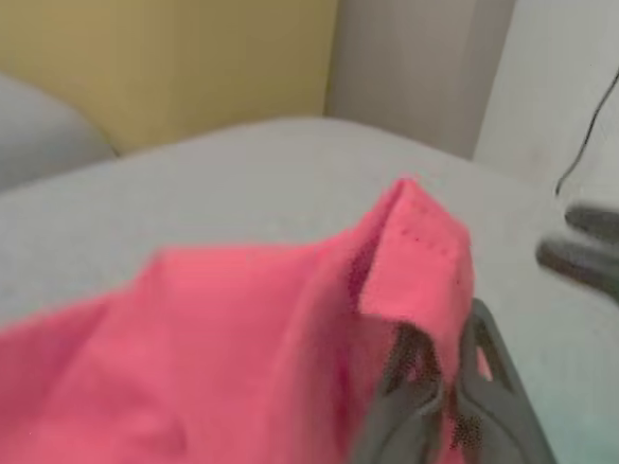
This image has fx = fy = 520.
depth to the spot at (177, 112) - 63.3 centimeters
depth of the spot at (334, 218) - 36.1 centimeters
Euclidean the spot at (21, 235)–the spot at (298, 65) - 51.4 centimeters
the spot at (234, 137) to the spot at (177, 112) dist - 18.0 centimeters
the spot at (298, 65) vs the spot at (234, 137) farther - the spot at (298, 65)
